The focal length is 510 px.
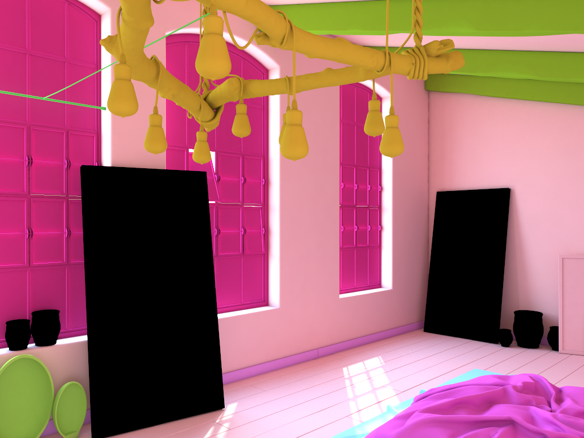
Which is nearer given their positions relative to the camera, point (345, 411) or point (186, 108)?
point (186, 108)

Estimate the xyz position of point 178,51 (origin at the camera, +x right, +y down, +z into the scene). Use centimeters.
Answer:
(-116, -178, 519)

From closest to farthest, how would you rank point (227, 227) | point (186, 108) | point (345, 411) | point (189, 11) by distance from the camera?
1. point (186, 108)
2. point (345, 411)
3. point (189, 11)
4. point (227, 227)

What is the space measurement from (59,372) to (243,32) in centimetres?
383

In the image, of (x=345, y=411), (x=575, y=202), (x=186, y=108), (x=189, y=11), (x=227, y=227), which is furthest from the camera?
(x=575, y=202)

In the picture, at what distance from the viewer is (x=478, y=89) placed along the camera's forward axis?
24.7ft

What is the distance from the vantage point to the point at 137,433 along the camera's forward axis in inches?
161

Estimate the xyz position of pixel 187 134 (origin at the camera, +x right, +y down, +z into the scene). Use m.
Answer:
(-1.08, -0.94, 5.26)

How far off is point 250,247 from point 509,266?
3.96m

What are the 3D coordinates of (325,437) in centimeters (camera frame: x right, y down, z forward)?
(27, 169, 403)

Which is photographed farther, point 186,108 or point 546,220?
point 546,220

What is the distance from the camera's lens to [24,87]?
163 inches

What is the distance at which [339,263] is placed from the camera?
667 centimetres

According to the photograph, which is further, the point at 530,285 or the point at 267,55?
the point at 530,285

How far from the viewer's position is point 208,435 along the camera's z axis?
13.3 feet

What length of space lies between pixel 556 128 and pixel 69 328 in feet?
21.2

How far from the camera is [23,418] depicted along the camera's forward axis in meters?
3.89

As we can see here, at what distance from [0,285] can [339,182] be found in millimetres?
4080

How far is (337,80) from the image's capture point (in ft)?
8.11

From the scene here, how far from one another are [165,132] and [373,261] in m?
3.96

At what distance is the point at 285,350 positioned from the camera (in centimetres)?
599

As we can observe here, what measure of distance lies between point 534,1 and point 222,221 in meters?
3.55

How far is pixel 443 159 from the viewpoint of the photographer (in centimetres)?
809
